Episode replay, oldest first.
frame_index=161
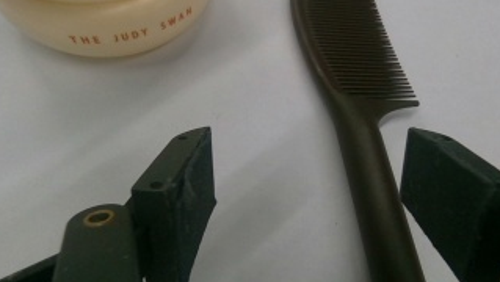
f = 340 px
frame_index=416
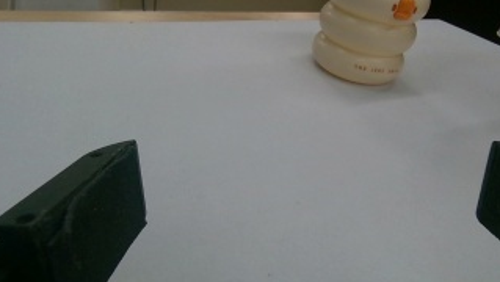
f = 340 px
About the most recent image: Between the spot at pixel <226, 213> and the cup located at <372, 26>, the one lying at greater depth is the cup located at <372, 26>.
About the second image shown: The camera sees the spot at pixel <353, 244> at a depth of 18.0 centimetres.
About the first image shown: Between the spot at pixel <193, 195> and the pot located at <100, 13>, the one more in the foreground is the spot at pixel <193, 195>.
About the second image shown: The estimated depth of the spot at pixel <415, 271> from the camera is 17.0 centimetres.
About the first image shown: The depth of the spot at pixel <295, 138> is 15.5 centimetres.
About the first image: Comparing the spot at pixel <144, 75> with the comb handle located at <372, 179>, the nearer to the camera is the comb handle located at <372, 179>.
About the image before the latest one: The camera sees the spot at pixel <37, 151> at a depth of 14.6 centimetres.
